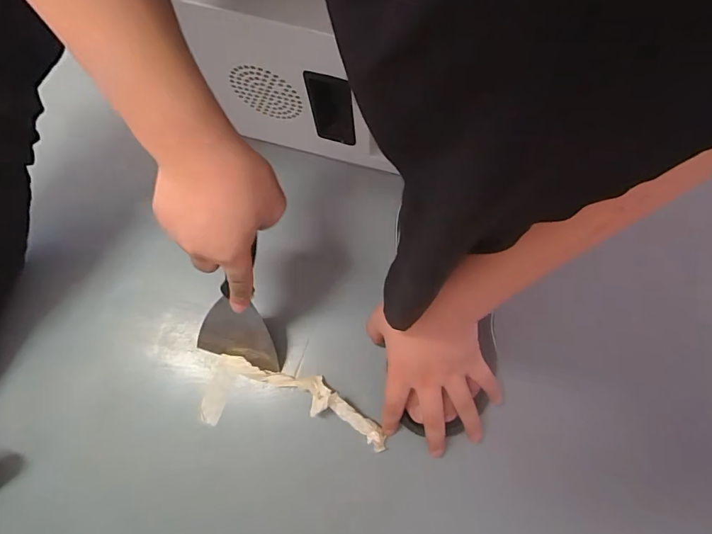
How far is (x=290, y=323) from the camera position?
47.4 cm

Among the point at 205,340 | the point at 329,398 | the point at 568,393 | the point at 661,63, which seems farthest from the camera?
the point at 568,393

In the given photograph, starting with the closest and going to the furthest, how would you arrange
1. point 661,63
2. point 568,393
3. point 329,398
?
point 661,63 < point 329,398 < point 568,393

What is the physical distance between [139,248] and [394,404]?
0.327 m

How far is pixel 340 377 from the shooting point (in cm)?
45.0

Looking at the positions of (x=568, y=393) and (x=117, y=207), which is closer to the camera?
(x=117, y=207)

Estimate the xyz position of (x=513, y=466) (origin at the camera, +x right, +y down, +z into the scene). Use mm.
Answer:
(309, 389, 792)

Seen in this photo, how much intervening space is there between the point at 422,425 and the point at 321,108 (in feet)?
1.112

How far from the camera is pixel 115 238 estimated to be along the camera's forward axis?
48.5cm

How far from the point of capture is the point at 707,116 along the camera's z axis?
10.6 centimetres

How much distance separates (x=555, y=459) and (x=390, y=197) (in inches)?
23.31

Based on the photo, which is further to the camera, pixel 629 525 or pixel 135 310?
pixel 629 525

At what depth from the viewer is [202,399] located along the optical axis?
1.500 feet

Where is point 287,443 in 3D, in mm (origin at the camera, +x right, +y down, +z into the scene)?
(-83, 216, 515)

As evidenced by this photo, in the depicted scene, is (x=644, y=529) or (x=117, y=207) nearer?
(x=117, y=207)

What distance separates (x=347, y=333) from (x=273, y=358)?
0.084 metres

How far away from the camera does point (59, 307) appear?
0.487 meters

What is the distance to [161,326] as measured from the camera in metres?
0.476

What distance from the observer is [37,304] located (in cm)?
47.8

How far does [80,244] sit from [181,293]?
0.125 metres

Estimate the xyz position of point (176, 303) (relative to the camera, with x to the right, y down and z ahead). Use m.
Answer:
(-0.199, 0.041, 0.478)

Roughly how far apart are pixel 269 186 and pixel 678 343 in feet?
1.666

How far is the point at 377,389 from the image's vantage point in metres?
0.440
